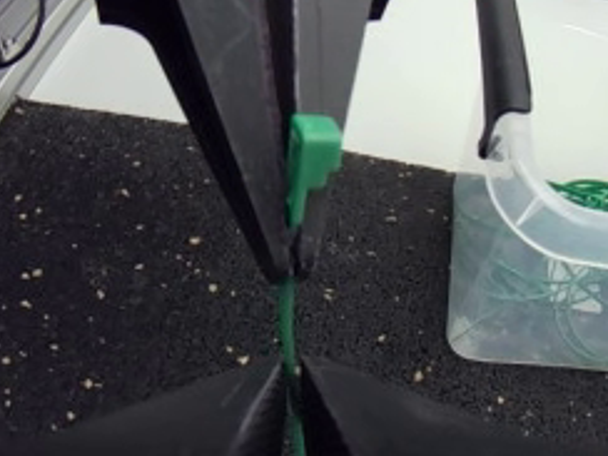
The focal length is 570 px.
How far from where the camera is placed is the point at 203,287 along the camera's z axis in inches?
13.34

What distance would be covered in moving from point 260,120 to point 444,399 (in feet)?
0.879

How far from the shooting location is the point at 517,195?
173mm

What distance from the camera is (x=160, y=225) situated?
1.188 ft

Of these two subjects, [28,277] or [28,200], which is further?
[28,200]

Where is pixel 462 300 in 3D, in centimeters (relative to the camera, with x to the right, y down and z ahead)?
(8.3, 3.8, 28.9)

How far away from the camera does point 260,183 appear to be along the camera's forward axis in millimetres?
80

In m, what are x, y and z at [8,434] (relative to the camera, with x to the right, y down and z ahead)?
(-0.169, 0.120, 0.279)

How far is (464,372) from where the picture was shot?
317 mm

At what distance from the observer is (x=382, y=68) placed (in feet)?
1.533

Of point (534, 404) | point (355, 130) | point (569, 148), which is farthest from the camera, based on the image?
point (355, 130)

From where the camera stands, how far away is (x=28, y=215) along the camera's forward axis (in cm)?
36.0

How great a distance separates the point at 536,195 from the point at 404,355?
17.7 cm

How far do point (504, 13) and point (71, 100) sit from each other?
0.354 meters

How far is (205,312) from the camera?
33.0cm

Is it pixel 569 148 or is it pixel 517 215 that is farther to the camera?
pixel 569 148

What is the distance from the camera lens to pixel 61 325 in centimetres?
31.9

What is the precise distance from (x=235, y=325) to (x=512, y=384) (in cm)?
16.9

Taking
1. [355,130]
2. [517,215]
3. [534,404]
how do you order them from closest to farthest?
[517,215], [534,404], [355,130]

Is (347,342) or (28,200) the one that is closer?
(347,342)

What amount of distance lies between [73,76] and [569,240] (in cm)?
42.4

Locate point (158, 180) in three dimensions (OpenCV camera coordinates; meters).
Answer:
(-0.100, -0.033, 0.382)

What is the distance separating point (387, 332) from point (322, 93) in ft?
0.863
